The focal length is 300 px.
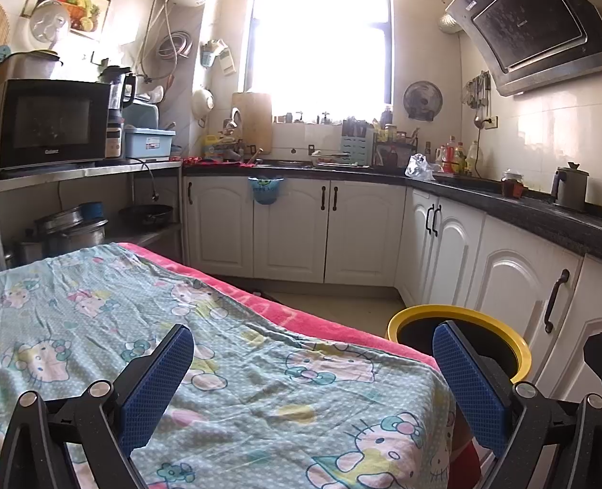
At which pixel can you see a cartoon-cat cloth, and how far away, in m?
(224, 375), 0.283 m

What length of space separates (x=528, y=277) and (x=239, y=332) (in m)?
0.579

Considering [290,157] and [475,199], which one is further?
[290,157]

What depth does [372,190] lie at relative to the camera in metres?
1.521

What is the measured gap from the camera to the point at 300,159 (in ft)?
6.685

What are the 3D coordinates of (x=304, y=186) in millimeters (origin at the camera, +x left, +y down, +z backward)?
(-16, -306, -1544)

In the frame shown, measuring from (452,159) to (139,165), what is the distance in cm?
169.6

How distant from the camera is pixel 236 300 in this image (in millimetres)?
426

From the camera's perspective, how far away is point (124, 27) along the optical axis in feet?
3.735

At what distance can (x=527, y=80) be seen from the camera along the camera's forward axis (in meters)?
0.917

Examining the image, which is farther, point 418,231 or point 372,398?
point 418,231

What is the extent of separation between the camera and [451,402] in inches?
10.83

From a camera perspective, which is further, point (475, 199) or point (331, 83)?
point (331, 83)

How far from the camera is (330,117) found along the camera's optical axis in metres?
1.988

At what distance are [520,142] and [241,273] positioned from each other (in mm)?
1751

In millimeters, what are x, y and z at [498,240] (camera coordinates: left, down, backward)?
(-497, -12, -622)

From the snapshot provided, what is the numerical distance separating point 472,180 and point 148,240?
144.2 centimetres

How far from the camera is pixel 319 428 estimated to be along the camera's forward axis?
8.73 inches
